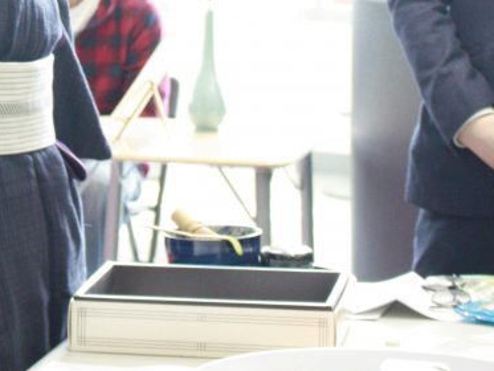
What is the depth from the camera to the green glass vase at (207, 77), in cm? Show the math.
Edges: (204, 13), (218, 130)
Real size parallel to the image plane ≈ 32.6 cm
Size in pixels = √((218 − 204)² + (130 − 13)²) = 118 px
Focal length ≈ 1540 px
Distance from the camera = focal length × real size ÷ size in pixels = 1540 × 32.6 ÷ 118 = 425.5 cm
